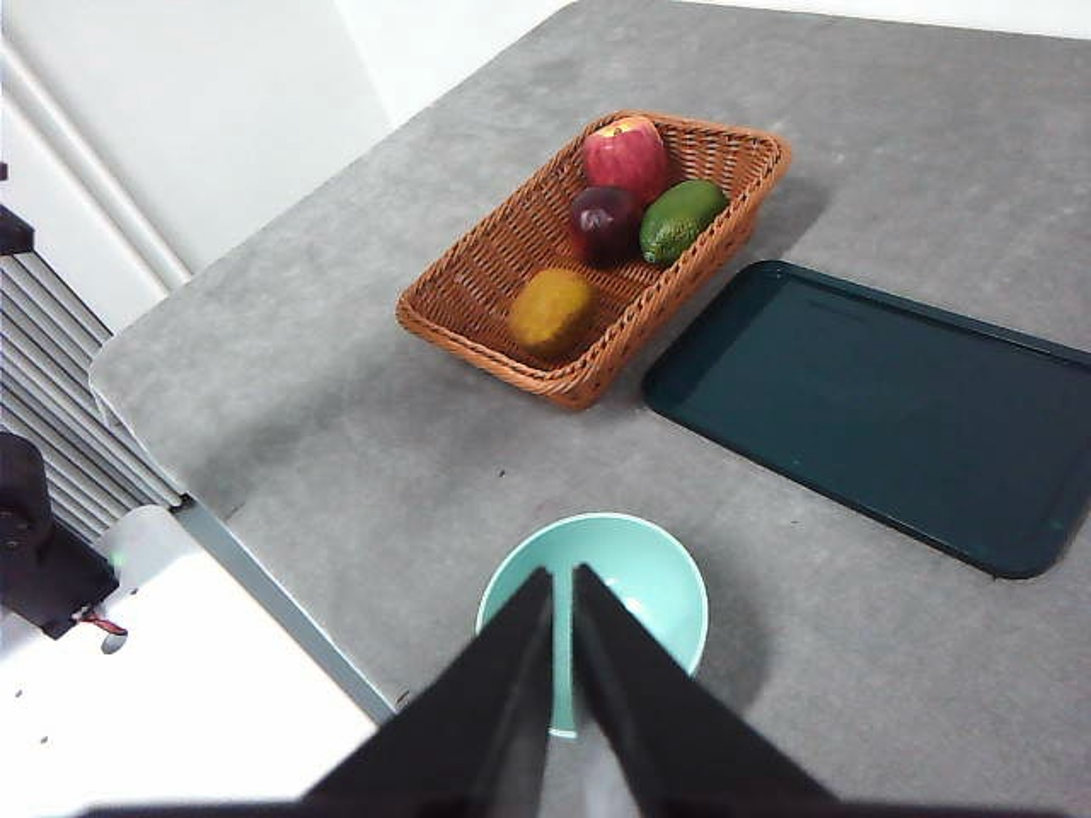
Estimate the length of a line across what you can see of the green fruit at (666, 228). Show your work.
Real size ≈ 7.4 cm
Endpoints: (643, 254), (711, 182)
Size in pixels = sqrt((711 - 643)^2 + (254 - 182)^2) = 99 px
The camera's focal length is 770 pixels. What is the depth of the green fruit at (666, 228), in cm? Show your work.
Distance from the camera = focal length * real size / size in pixels = 770 * 7.4 / 99 = 57.6 cm
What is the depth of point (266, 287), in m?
0.76
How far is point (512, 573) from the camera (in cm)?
42.2
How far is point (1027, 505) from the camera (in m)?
0.42
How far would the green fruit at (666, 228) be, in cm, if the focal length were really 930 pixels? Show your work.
Distance from the camera = focal length * real size / size in pixels = 930 * 7.4 / 99 = 69.5 cm
